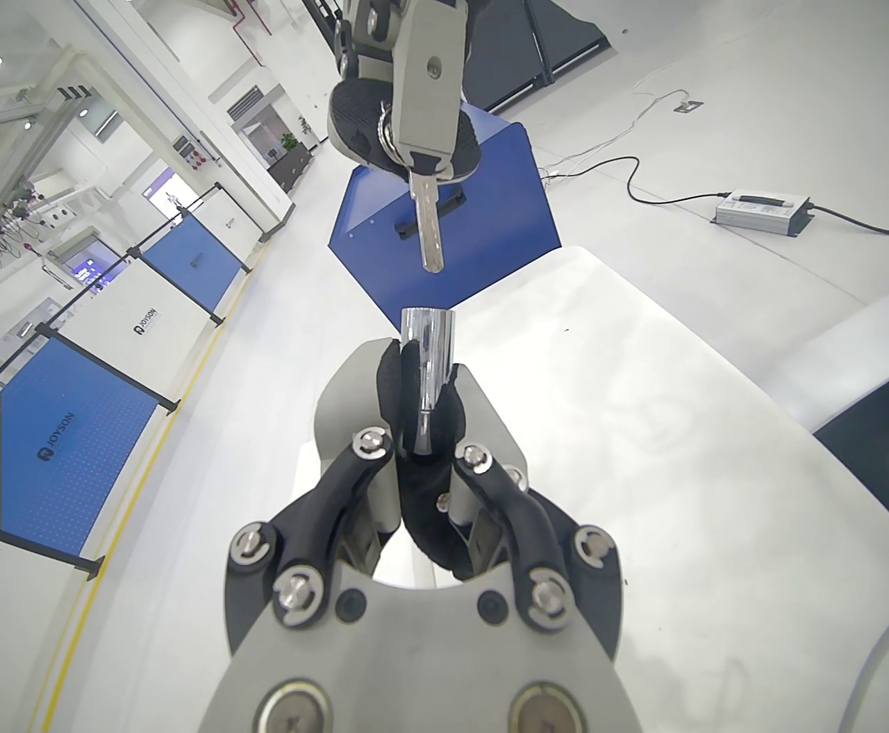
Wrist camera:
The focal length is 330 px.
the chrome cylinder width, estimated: 1.6 centimetres
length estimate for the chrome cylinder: 5.1 centimetres
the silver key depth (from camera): 12.2 centimetres
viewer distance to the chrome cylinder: 11.9 centimetres
